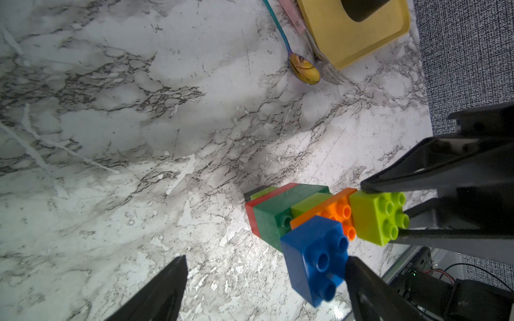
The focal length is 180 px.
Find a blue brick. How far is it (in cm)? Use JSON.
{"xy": [314, 245], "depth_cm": 8.5}
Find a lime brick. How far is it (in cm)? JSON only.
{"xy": [377, 210], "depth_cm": 11.5}
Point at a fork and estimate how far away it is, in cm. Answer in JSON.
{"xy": [331, 75], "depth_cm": 28.2}
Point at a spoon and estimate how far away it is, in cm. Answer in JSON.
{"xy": [304, 69], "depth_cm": 24.8}
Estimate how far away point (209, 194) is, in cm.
20.3
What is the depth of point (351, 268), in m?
0.078
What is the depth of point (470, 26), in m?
0.397
